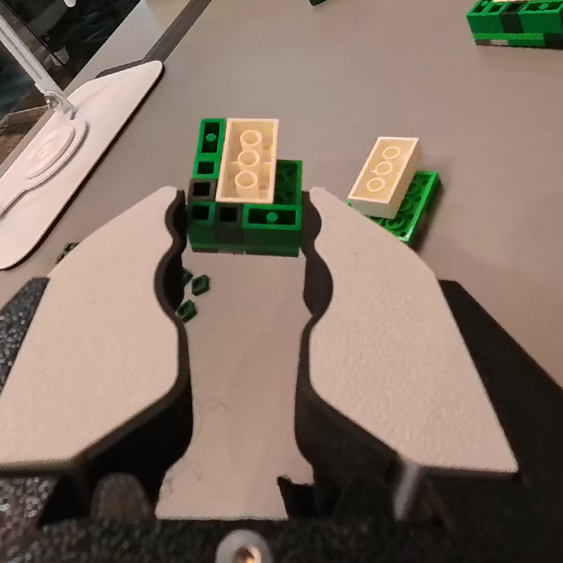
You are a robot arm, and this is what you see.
distant one of the spot at pixel (370, 269), the spot at pixel (412, 422): the spot at pixel (370, 269)
farther of the spot at pixel (316, 177) and the spot at pixel (73, 468): the spot at pixel (316, 177)
est. distance the spot at pixel (316, 177) to the spot at pixel (73, 468): 18.1 cm
